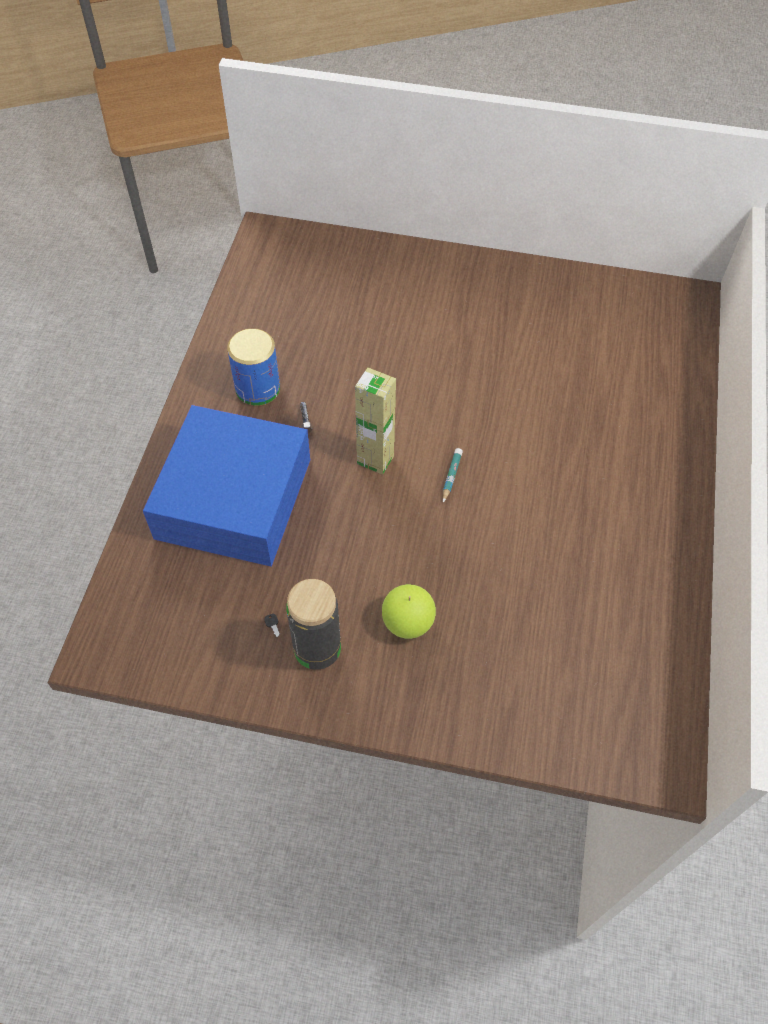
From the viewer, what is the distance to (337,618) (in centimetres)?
123.3

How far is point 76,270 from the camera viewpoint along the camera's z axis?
9.886 feet

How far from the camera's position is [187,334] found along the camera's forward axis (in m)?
2.873

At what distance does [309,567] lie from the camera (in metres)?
1.404

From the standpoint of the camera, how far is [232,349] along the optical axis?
148.3cm

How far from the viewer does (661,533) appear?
144.0cm

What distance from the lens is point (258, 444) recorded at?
1422mm

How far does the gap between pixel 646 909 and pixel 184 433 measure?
1.414m

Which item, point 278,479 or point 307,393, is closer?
point 278,479

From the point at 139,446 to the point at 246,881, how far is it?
1211 millimetres

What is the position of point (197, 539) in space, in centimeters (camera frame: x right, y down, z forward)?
(-27.2, 4.0, 139.0)

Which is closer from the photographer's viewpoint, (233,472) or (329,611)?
(329,611)

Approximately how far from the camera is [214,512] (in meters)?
1.358

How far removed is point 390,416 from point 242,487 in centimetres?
24.0

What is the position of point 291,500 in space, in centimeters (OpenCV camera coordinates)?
(-13.9, -1.7, 143.8)

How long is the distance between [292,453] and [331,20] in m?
2.744
